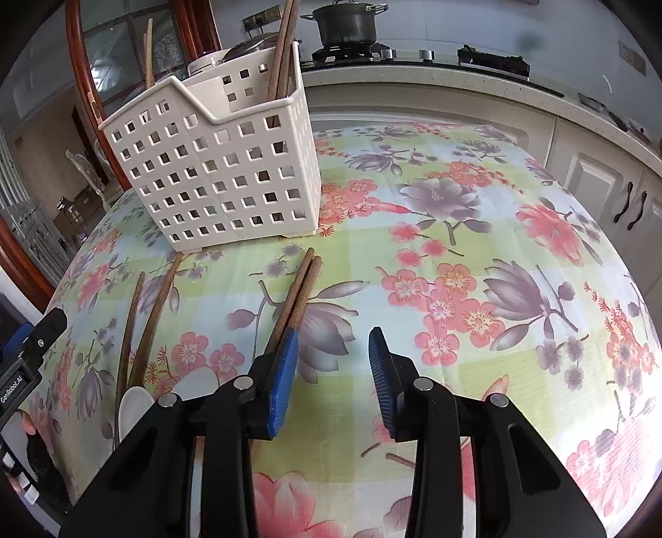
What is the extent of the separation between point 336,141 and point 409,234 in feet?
0.752

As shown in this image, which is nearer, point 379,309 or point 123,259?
point 379,309

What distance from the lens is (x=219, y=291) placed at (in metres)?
0.179

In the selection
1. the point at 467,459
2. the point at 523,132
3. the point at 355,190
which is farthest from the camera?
the point at 523,132

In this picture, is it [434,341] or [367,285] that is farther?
[367,285]

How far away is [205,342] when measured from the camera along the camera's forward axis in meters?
0.152

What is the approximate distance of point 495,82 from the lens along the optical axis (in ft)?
1.036

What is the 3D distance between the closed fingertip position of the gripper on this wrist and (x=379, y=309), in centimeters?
3.7

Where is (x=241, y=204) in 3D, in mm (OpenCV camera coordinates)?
(-67, -51, 175)

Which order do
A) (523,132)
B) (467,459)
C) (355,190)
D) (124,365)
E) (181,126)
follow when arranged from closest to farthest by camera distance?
(467,459), (181,126), (124,365), (355,190), (523,132)

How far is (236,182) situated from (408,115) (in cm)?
52.1

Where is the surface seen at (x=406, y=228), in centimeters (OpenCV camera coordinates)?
(5.8, -3.6, 19.4)

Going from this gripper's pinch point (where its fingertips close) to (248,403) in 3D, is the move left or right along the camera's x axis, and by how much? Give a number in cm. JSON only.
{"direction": "left", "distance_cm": 2.8}

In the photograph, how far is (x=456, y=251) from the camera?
17.0 cm

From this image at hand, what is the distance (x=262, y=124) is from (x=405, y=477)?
20.3 cm

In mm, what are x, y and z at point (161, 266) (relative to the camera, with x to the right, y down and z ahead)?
(-172, -7, 215)

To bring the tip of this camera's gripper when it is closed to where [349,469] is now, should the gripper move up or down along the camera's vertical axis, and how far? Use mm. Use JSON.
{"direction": "down", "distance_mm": 56}

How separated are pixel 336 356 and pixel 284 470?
69mm

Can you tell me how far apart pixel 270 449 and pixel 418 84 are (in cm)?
62.8

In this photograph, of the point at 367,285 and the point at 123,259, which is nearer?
the point at 367,285

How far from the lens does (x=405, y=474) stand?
8.8 cm

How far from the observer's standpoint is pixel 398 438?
65 mm

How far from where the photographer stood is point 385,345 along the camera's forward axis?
0.101 m

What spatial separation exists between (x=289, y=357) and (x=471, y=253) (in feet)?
0.480

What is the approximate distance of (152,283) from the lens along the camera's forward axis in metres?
0.200

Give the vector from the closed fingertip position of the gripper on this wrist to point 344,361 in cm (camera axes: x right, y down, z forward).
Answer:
(0.5, 1.1, 0.3)

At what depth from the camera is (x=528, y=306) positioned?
13.1 centimetres
